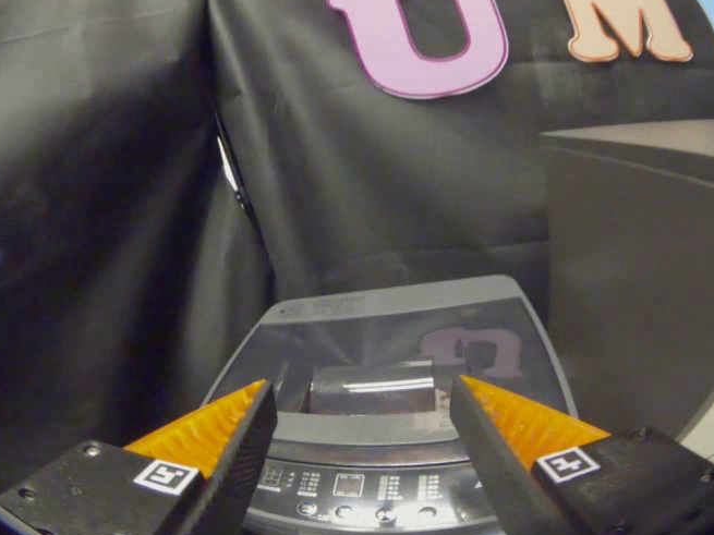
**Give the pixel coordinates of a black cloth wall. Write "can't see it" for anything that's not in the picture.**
(95, 161)

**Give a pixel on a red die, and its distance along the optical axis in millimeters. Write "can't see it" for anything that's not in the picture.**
can't see it

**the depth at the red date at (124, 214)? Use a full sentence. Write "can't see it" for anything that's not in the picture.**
can't see it

